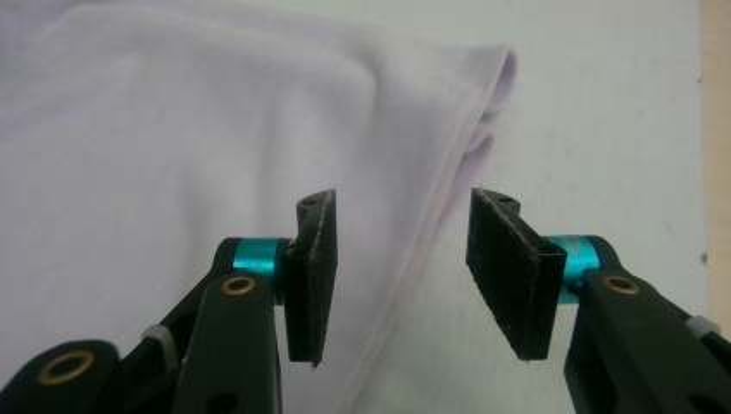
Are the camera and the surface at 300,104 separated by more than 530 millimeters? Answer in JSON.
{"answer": false}
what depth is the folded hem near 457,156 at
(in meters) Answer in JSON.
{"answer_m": 0.186}
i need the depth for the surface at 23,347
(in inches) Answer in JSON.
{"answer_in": 5.8}
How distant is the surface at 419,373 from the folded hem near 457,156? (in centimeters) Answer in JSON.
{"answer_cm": 10.4}
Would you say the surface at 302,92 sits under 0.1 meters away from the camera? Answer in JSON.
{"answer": false}
